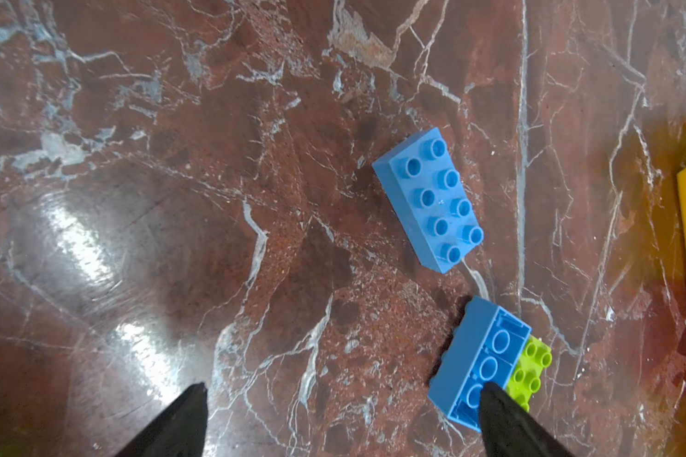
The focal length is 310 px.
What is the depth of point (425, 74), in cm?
16.9
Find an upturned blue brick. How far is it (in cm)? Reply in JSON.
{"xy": [472, 359], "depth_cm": 17.0}
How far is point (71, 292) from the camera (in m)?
0.123
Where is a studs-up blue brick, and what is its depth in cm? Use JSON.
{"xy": [427, 199], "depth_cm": 15.4}
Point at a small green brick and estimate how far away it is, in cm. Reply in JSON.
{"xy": [530, 372], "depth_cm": 19.3}
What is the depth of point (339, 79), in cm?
15.2
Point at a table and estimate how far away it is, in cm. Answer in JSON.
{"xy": [92, 235], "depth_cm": 12.4}
